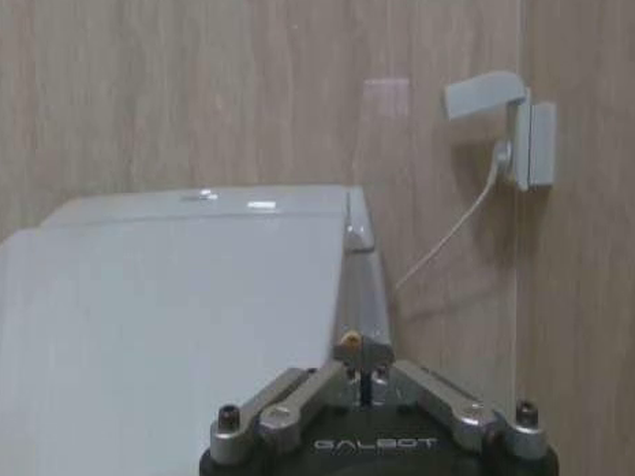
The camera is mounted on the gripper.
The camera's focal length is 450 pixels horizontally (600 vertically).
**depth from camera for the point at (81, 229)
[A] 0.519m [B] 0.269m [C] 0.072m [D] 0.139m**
A

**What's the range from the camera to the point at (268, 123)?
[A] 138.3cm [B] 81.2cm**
B

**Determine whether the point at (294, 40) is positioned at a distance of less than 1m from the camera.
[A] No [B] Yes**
B

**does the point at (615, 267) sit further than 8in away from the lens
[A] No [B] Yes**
B

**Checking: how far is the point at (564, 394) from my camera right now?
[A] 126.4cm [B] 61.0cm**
B

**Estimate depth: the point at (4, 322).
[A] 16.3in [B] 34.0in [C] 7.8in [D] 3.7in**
A

